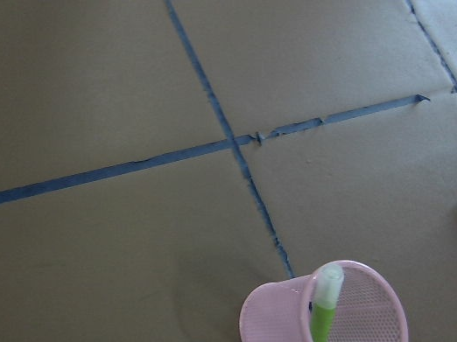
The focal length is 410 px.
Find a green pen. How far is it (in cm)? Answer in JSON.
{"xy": [330, 279], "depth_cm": 27.4}
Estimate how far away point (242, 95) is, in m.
0.442
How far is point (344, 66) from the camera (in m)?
0.511
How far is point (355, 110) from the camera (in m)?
0.494
